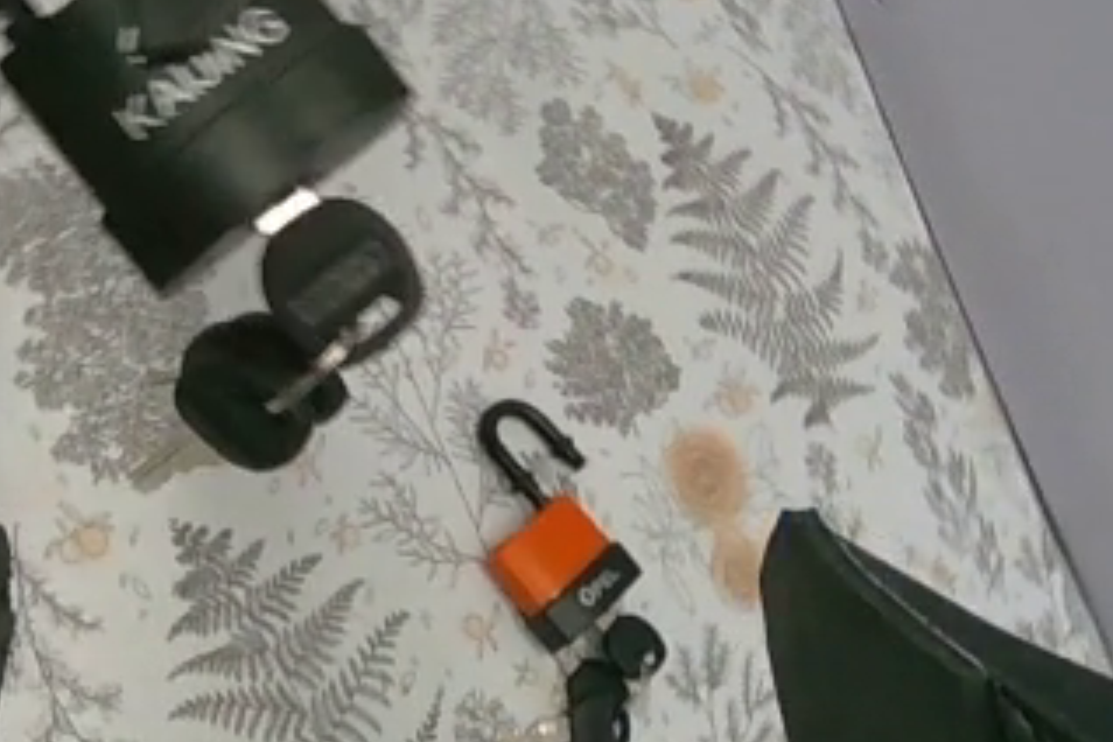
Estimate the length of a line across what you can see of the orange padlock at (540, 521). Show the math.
Actual size ≈ 9.2 cm
Opposite edges: (483, 410), (595, 627)
Apparent size = √((595 - 483)² + (627 - 410)²) = 244 px
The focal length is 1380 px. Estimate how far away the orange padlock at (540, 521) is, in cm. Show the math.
Depth = focal length · actual size / apparent size = 1380 · 9.2 / 244 = 52.0 cm
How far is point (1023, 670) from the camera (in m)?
0.101
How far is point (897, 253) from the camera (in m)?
0.656
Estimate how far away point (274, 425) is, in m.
0.251
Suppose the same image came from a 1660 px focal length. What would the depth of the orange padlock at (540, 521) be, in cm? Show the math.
Depth = focal length · actual size / apparent size = 1660 · 9.2 / 244 = 62.6 cm
